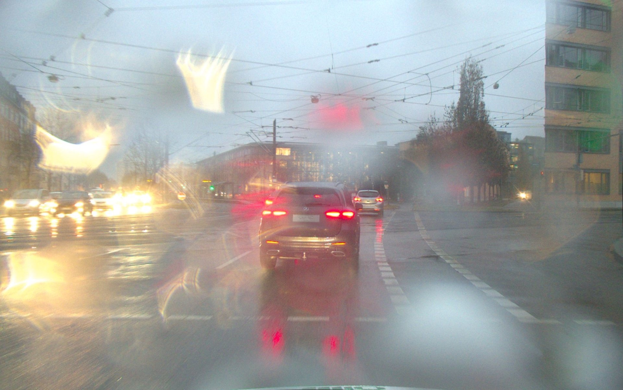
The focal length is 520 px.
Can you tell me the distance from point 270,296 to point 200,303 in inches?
82.1

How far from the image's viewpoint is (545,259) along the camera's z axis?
11.9 m

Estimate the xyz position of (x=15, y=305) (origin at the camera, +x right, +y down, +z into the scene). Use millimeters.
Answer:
(-3794, 1355, 6592)

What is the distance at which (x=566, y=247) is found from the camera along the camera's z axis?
14.2 meters

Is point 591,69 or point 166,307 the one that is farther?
point 591,69

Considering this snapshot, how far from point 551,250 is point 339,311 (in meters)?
7.79

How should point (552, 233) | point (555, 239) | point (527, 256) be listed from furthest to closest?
point (552, 233) > point (555, 239) > point (527, 256)

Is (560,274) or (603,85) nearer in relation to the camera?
(560,274)

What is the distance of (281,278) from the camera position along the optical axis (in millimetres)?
8716

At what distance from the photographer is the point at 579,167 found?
1753 inches

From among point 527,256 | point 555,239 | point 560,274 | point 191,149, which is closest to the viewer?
point 560,274

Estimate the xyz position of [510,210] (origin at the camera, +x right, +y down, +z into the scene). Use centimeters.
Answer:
(1518, 135, 4094)

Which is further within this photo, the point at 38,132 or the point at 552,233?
the point at 38,132

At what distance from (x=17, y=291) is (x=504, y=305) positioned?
6784 millimetres

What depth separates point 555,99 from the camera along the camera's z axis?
46132 millimetres

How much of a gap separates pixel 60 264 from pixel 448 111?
132 ft

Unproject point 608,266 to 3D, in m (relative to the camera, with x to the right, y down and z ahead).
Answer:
(6.09, 1.47, 10.94)

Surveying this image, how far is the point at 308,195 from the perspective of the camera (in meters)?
8.85

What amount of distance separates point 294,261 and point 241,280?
930 millimetres

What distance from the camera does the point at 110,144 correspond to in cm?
5011

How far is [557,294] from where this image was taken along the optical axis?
7.90m

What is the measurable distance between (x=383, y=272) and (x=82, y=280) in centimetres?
485

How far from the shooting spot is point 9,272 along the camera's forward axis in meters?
8.97
